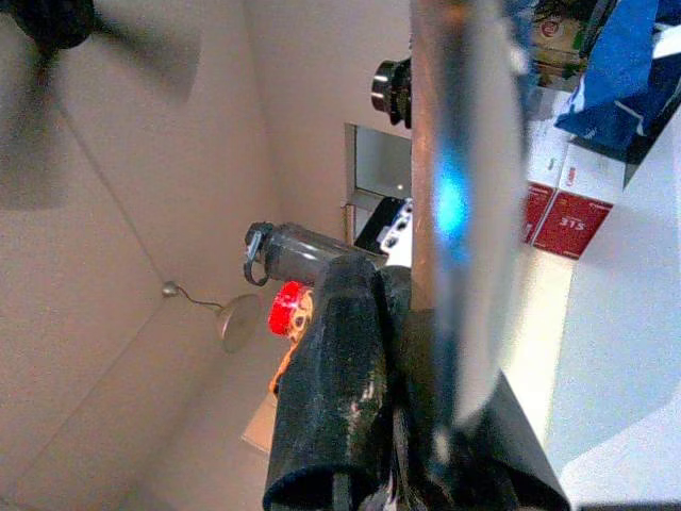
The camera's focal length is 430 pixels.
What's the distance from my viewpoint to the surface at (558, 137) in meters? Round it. Looking through the camera, the surface at (558, 137) is about 0.83 m away.
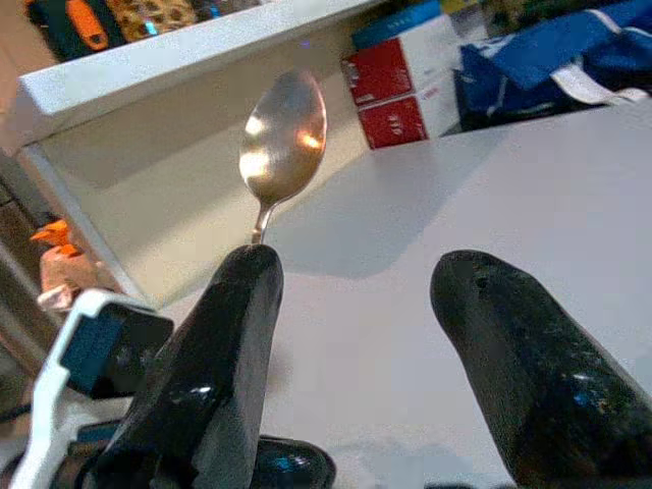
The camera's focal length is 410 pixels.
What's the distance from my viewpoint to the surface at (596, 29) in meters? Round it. Looking through the camera, the surface at (596, 29) is about 0.64 m away.
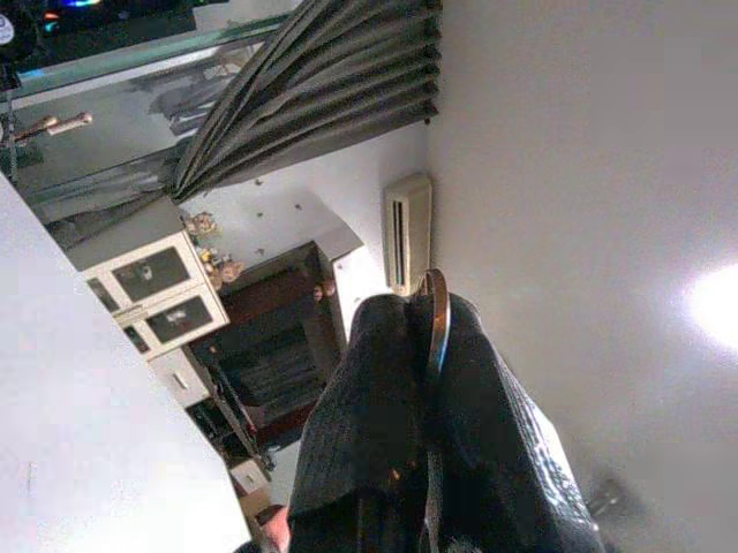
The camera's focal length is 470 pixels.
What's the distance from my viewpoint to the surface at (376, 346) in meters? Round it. Looking through the camera, the surface at (376, 346) is about 0.07 m away.
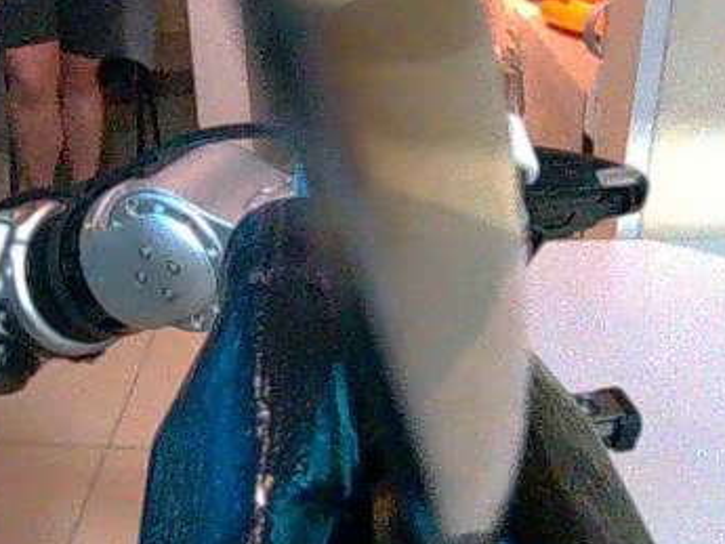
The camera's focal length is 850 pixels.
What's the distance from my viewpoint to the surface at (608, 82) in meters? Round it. Looking through the camera, the surface at (608, 82) is about 0.75 m away.
